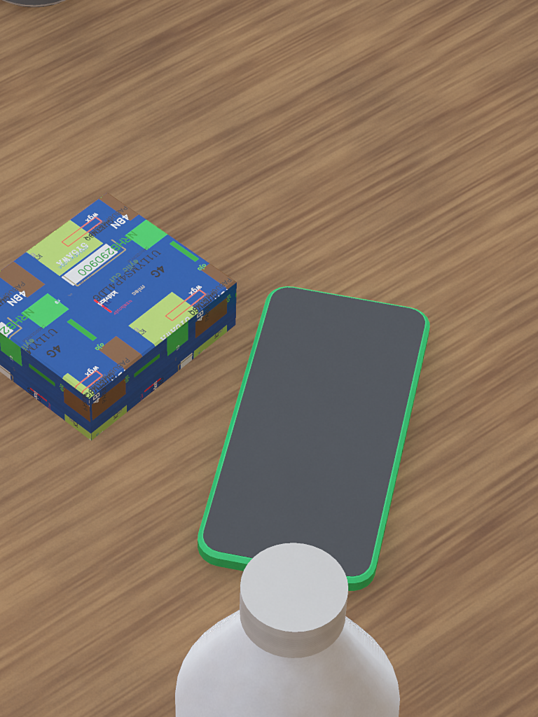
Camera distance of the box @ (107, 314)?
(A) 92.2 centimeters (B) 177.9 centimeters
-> A
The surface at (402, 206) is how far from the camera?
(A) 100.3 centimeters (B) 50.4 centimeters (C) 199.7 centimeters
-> A
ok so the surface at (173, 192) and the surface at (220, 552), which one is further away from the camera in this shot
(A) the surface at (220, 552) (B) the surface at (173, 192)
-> B
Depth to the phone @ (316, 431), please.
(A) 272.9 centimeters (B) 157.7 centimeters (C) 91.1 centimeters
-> C
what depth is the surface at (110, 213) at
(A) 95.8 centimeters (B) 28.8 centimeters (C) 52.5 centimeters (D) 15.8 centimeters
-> A
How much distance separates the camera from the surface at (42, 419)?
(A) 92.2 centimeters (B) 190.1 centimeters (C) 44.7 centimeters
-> A
